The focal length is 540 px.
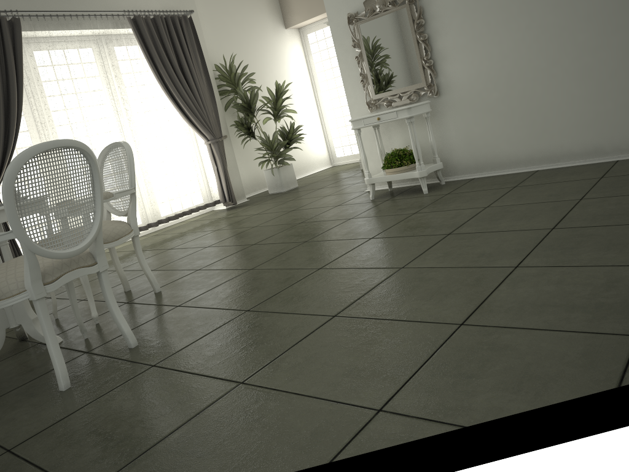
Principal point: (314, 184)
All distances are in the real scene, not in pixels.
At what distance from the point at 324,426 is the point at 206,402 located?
53 cm

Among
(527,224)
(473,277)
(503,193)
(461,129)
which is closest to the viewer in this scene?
(473,277)

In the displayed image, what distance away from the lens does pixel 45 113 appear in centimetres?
569

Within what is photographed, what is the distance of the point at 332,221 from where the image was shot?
4663 mm

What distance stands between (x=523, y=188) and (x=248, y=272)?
7.06ft

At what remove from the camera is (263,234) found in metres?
4.85

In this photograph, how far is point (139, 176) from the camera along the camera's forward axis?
6485 millimetres

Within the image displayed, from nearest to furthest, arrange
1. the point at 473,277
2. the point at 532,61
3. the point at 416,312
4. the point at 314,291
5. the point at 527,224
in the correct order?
the point at 416,312 → the point at 473,277 → the point at 314,291 → the point at 527,224 → the point at 532,61

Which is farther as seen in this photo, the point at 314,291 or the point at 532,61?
the point at 532,61

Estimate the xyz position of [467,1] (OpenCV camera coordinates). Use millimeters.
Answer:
(1344, -1605, 4755)

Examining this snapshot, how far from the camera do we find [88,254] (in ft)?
8.52

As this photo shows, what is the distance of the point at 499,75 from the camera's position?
15.5 ft

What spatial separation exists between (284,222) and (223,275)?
155 centimetres

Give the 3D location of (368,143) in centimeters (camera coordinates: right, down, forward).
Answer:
(58, -44, 576)

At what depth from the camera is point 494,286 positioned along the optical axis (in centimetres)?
234

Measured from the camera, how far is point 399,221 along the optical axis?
4032 millimetres

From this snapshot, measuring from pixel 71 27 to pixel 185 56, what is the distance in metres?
1.39

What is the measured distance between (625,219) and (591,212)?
10.1 inches

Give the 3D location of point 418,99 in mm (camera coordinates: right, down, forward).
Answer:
(1013, -831, 5274)

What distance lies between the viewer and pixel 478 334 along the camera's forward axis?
193 cm

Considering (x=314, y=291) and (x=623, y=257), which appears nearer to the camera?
(x=623, y=257)

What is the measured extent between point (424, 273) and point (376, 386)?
3.47 ft
